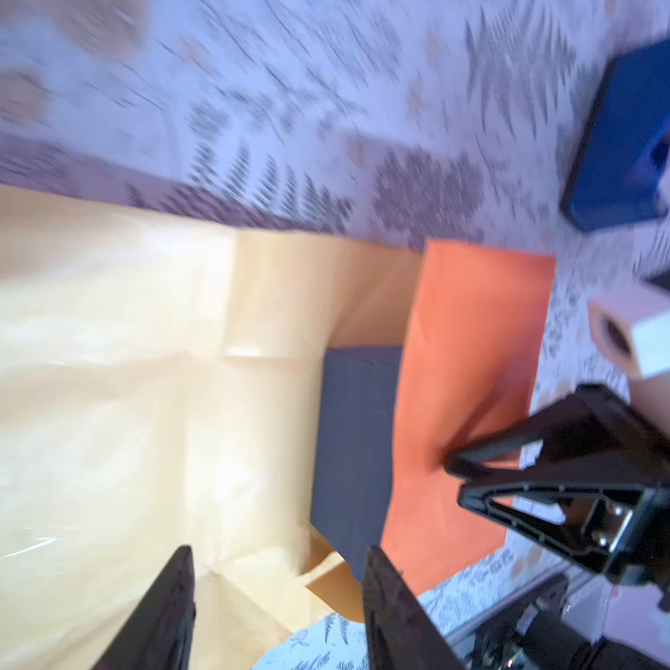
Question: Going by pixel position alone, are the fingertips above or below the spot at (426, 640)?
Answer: above

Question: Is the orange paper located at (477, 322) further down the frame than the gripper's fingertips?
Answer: no

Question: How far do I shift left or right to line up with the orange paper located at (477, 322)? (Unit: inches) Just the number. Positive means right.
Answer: 4.3

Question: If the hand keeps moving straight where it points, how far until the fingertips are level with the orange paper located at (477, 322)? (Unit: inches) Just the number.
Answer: 5.3

